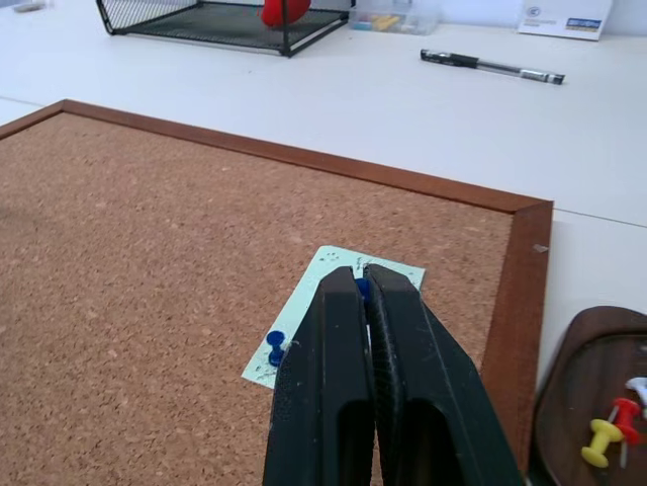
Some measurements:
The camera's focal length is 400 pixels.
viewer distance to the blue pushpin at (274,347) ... 5.7 inches.
